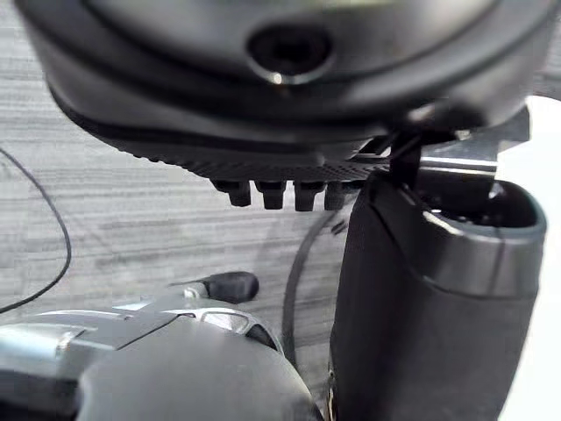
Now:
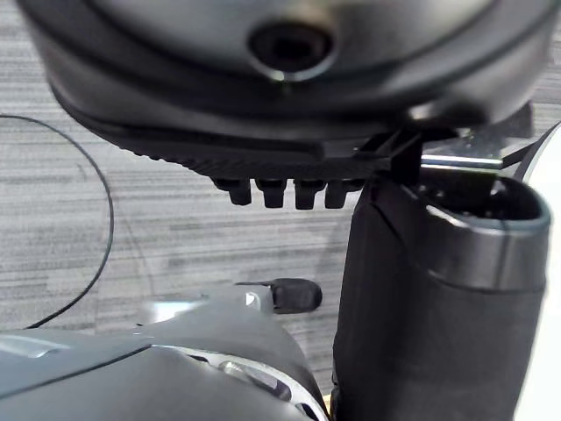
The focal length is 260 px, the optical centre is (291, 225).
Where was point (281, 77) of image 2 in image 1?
moved
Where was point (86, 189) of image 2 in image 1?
[10, 188]
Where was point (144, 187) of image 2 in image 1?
[72, 185]
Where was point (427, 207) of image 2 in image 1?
on the gripper
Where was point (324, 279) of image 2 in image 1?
[264, 274]
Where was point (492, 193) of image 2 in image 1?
on the gripper
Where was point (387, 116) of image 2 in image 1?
on the gripper
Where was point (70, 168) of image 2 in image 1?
out of view
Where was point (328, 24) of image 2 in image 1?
moved
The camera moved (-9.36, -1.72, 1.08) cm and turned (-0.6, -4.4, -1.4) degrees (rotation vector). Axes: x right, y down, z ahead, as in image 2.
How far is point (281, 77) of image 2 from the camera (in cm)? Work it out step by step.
Same point in image 1: it moved, so can't triangulate
Depth: about 4.4 cm
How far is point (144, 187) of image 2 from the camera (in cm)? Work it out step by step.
Same point in image 1: (72, 185)
Lens distortion: small
Corrected for the turn = (72, 185) rotated by (0.6, 4.4, 1.4) degrees = (105, 180)
Disparity in x = 105 - 144 = -39 px
Pixels from centre = 105 - 291 = -186 px
Depth = (focal length * move right - pixels from centre * move ahead) / disparity = (260 * (-9.36) - (-186) * 1.08) / (-39) = (-2433.6 - (-200.88)) / (-39) = -2232.72 / (-39) = 57.2 cm
